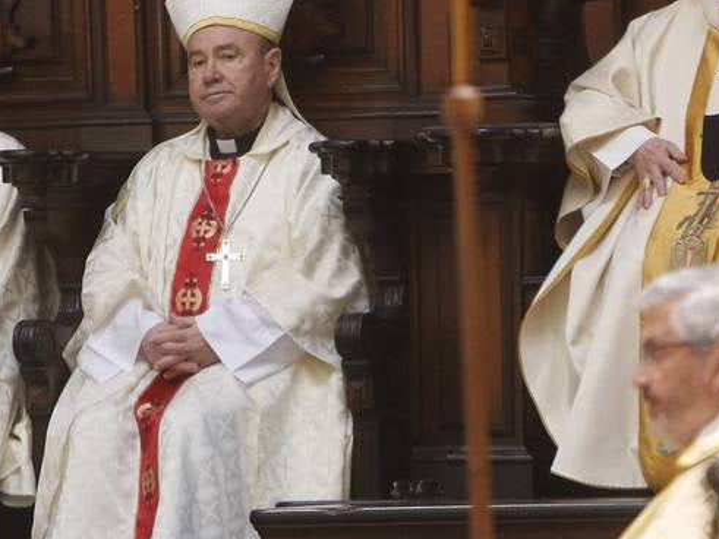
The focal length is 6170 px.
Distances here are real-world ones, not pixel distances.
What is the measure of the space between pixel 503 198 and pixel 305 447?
77cm

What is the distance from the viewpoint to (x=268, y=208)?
15.5 meters

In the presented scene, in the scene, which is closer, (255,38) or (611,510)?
(611,510)

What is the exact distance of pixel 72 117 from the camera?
16999 mm

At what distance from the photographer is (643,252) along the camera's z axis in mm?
14484

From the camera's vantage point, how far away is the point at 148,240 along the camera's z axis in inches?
617

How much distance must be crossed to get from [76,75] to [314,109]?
0.74m

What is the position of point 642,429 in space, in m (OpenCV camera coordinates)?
(0.65, 0.37, 14.27)

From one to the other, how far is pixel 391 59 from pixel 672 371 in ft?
25.4

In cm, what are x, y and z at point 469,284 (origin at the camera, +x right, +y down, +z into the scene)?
(14, 2, 806)

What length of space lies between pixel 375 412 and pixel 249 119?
1.17 m

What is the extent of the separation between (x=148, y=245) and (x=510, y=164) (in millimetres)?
1267

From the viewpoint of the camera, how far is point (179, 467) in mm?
14649

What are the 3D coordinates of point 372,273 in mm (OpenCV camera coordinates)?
(33, 9, 15356)

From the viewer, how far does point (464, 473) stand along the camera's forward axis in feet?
50.3

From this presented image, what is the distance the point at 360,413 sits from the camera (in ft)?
49.0

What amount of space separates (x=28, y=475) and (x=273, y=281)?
0.77 meters

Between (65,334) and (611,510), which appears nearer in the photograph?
(611,510)

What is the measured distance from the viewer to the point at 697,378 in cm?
898

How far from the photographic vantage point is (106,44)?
1701cm
